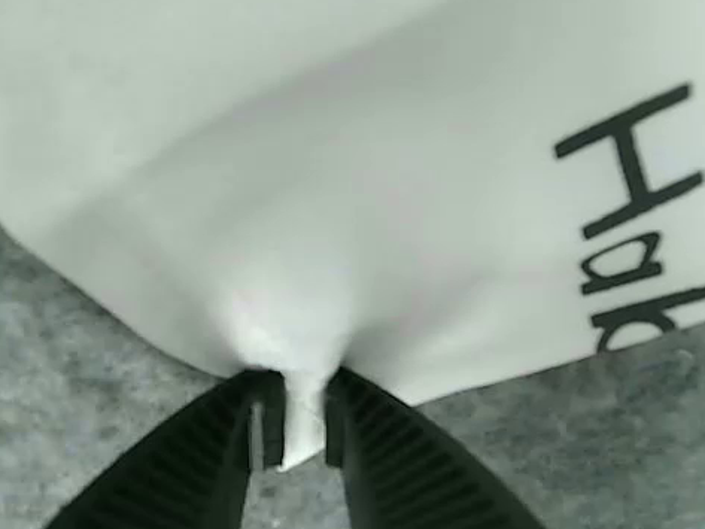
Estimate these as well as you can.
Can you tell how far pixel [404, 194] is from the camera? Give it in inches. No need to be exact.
4 in or so.
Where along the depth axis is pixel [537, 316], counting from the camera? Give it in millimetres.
Approximately 120 mm.
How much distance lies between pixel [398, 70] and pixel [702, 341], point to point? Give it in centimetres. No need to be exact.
approx 8 cm
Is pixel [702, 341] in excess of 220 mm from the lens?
nope
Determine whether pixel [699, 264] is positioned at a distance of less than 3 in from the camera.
nope
